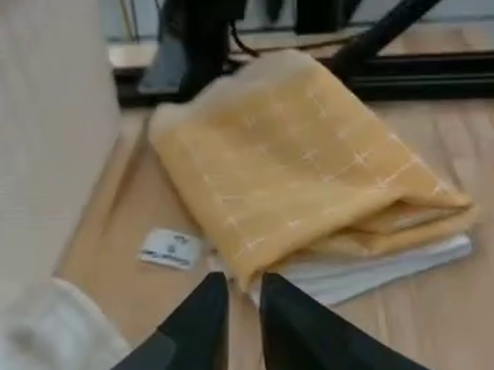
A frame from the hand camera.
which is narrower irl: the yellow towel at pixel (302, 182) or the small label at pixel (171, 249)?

The small label

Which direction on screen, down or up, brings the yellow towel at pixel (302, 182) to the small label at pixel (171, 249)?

Down

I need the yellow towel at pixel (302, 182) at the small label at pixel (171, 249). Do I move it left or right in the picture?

Left

